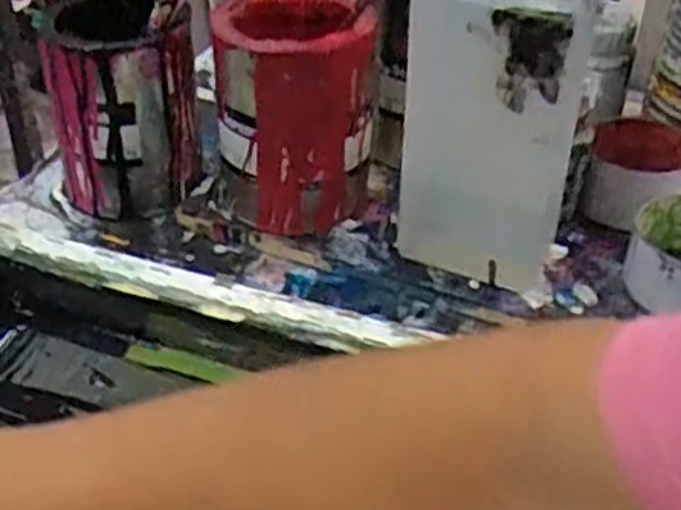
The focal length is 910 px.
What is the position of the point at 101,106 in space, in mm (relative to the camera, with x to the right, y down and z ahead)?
(-165, -103, 619)

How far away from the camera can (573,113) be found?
0.515m

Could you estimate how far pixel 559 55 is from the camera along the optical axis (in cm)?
49.1

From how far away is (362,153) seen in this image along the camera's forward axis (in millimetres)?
638

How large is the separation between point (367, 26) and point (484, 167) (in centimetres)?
14.3

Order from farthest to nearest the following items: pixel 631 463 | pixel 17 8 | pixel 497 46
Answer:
pixel 17 8, pixel 497 46, pixel 631 463

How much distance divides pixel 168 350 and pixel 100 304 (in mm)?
53

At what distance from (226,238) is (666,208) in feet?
0.997

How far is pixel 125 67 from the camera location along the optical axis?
1.981 ft

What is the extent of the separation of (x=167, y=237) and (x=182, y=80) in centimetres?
13.2

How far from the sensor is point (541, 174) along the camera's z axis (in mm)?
541

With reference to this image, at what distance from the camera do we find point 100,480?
32.8 cm

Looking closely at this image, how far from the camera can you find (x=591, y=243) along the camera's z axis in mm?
631

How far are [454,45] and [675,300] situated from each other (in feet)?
0.709

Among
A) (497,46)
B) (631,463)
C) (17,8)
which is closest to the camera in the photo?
(631,463)

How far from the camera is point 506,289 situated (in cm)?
60.0

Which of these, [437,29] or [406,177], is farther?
[406,177]

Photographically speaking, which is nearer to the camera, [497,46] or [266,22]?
[497,46]

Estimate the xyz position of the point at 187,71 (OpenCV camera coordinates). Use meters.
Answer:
(-0.109, -0.131, 0.638)

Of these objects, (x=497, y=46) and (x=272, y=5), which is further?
(x=272, y=5)

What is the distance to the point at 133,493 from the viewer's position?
12.73 inches

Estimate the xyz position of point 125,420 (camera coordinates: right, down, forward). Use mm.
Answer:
(-80, 62, 338)

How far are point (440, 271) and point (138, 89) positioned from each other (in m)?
0.242
